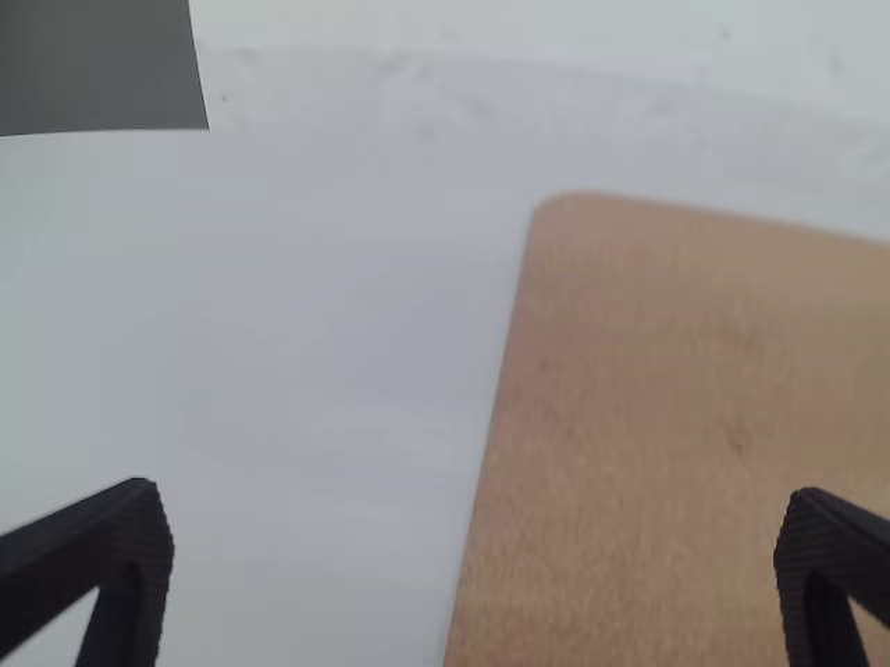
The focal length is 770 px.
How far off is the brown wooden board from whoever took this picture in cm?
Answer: 39.1 centimeters
